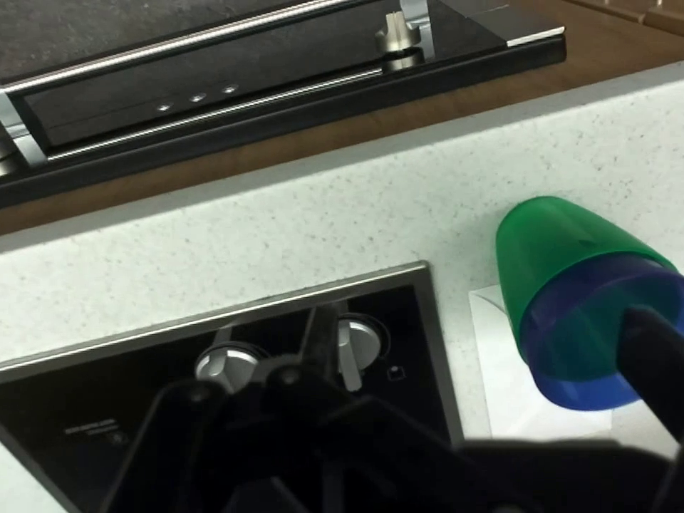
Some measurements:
1. What's the distance from my viewpoint to the stove near (88, 395)? Reply in plain English.
Relative to the camera, the stove near (88, 395) sits at a depth of 0.347 metres.
2. Point to the green cup.
(553, 245)
3. Guess how far point (29, 141) is from the lens. Reply in plain English.
Point (29, 141) sits 0.477 metres from the camera.
4. Compared with the blue cup, is point (358, 65) closer to the camera? Yes or no?
No
